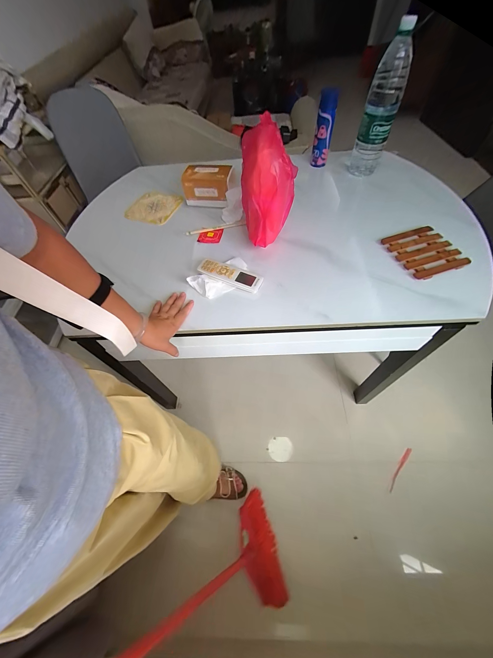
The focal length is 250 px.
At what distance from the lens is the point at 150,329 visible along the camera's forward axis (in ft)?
1.616

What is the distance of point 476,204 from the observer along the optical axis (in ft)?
2.759

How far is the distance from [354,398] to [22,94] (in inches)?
87.91

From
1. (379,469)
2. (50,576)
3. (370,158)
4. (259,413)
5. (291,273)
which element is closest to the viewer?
(50,576)

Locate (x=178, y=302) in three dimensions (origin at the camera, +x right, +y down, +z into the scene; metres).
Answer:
(-0.155, -0.061, 0.562)

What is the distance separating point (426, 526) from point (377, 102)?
145.2 cm

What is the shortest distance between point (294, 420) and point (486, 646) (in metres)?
0.845

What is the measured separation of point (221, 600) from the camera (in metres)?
0.924

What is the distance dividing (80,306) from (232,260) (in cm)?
44.7

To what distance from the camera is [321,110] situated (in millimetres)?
749

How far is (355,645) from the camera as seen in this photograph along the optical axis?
80.4 cm

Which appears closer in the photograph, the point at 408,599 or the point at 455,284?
the point at 455,284

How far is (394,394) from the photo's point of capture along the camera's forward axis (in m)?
1.106

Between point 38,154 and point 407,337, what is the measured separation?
2.035 metres

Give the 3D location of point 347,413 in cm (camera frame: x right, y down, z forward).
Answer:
(49.0, 41.1, 119.5)

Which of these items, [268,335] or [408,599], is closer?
[268,335]

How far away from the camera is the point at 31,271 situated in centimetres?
18.8

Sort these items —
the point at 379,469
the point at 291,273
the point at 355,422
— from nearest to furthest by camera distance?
the point at 291,273 → the point at 379,469 → the point at 355,422

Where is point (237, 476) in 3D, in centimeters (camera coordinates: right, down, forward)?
(-3.8, 61.7, 102.9)

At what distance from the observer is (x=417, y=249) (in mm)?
614

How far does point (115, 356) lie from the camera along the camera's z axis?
2.266 feet

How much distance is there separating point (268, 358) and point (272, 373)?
0.274 feet

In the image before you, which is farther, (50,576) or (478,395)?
(478,395)
